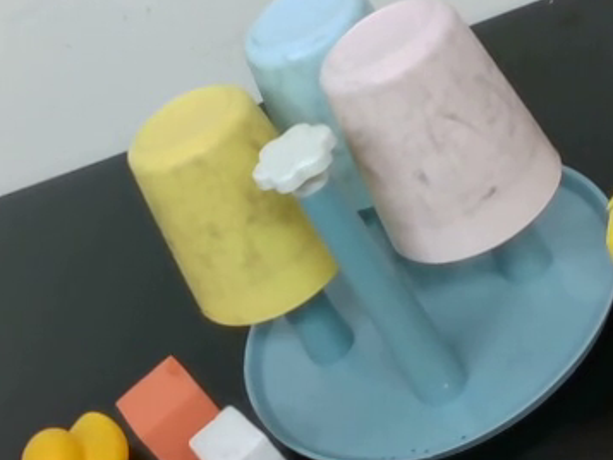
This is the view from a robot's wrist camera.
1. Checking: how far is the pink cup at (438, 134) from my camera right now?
35.2 cm
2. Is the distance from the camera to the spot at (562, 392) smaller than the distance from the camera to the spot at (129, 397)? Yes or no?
yes
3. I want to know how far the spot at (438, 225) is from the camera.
36.9 cm
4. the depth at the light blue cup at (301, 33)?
39.7 cm
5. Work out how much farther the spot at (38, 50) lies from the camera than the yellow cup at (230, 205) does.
26.8 cm
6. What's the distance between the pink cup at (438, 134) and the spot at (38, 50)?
36.5 cm
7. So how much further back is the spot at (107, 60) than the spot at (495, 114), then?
27.9 cm
